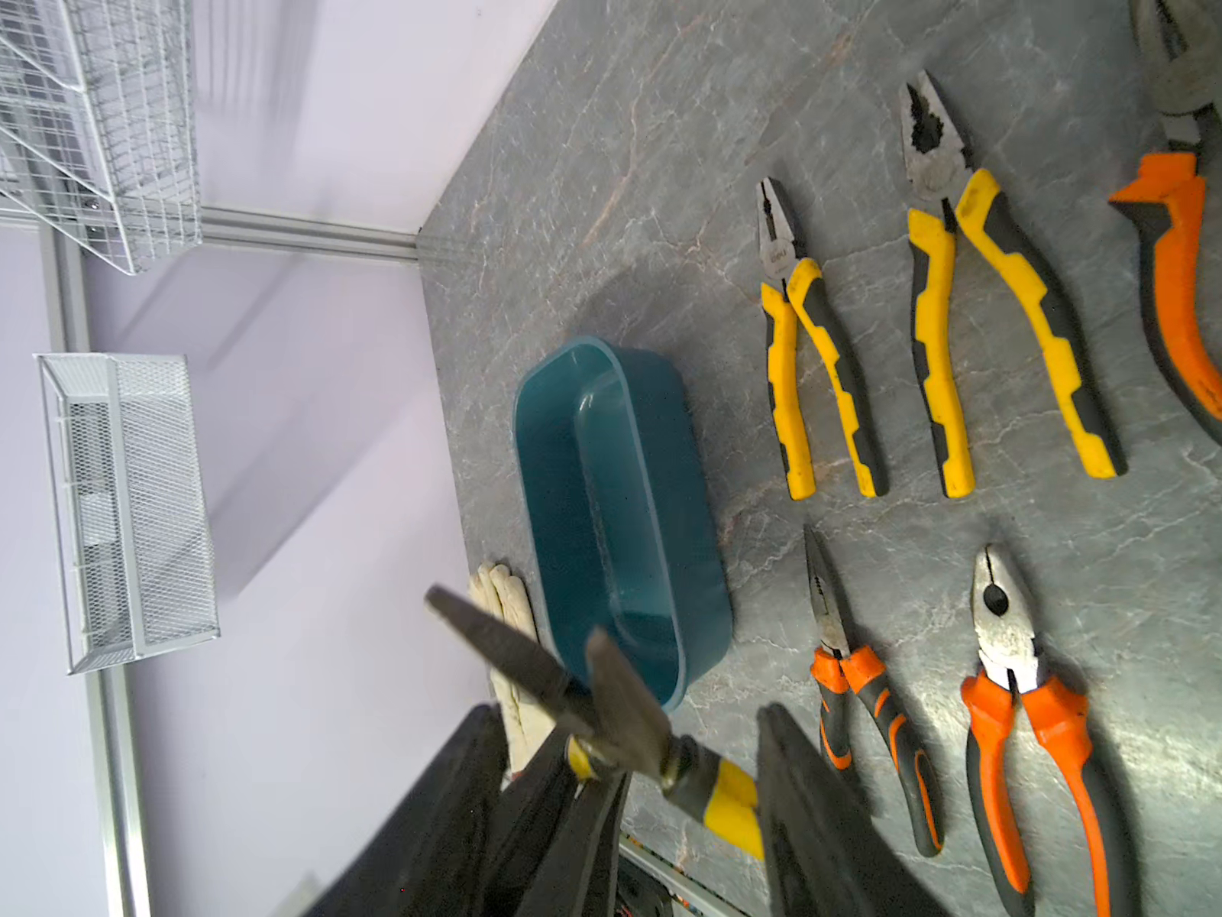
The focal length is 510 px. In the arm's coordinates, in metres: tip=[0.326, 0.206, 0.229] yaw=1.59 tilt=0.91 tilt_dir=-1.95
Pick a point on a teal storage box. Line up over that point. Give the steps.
Teal storage box: pixel (631, 575)
Where the gripper would land: (997, 516)
Error right in the picture ≈ -0.249 m
Error up in the picture ≈ -0.103 m
Picture right, in the arm's axes = (cos(yaw), sin(yaw)) = (cos(1.59), sin(1.59)) = (-0.019, 1.000)
Picture up, in the arm's axes = (-sin(yaw), cos(yaw)) = (-1.000, -0.019)
Move = error right * picture right + error up * picture up = -0.249 * (-0.019, 1.000) + (-0.103) * (-1.000, -0.019) = (0.108, -0.247) m
New position = tip + move = (0.326, 0.206) + (0.108, -0.247) = (0.434, -0.041) m
Length of the move = sqrt(0.108^2 + (-0.247)^2) = 0.270 m
Lined up before moving (within 0.02 m)? 0.270 >= 0.02, so no
